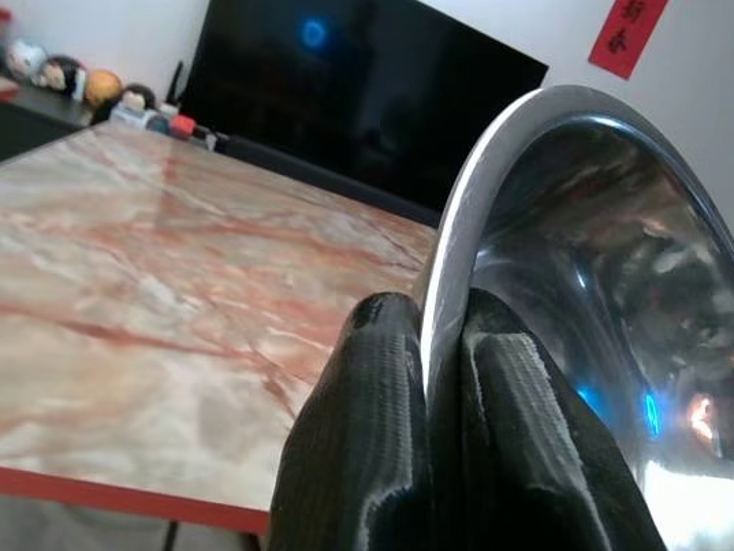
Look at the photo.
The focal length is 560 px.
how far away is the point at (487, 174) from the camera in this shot 0.094 m.
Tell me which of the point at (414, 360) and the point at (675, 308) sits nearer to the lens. The point at (414, 360).
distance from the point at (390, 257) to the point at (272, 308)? 0.335 m.
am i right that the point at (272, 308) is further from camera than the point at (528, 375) Yes.
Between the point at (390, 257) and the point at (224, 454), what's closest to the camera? The point at (224, 454).
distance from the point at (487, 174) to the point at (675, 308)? 0.120 m.
